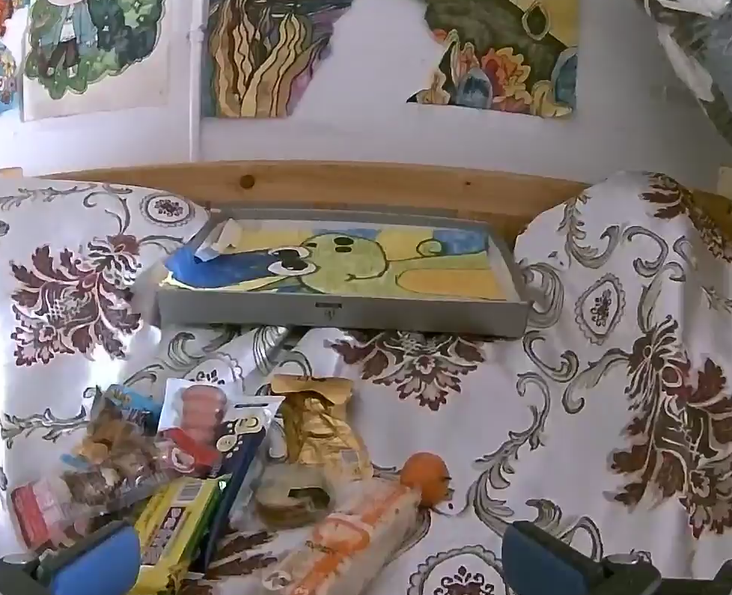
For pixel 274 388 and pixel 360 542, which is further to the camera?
pixel 274 388

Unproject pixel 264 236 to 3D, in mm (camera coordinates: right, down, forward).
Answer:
(-129, -81, 714)

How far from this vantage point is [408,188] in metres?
0.715

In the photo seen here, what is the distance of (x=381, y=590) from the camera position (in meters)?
0.266

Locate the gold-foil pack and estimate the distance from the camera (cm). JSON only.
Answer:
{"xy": [322, 438], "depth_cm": 41.2}

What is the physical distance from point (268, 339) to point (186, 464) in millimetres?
173

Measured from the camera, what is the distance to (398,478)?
0.390 meters

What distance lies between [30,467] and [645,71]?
0.891 metres

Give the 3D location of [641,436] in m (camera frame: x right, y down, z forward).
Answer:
(0.189, 0.087, 0.338)

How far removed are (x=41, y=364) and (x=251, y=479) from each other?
0.235 metres

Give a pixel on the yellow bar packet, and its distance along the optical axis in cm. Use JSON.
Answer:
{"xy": [172, 535], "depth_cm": 29.1}

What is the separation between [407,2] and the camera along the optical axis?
710 mm

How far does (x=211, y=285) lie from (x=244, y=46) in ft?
1.248

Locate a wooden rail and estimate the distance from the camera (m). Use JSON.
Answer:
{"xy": [389, 178], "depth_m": 0.713}

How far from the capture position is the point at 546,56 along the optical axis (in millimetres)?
720

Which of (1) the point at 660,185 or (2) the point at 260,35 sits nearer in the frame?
(1) the point at 660,185

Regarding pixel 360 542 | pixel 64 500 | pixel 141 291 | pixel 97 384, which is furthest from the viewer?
pixel 141 291

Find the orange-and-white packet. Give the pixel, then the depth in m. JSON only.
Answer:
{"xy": [352, 541], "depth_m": 0.277}

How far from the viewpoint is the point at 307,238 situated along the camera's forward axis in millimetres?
713

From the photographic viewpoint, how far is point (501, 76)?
73.4cm

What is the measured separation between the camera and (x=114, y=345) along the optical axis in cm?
49.3
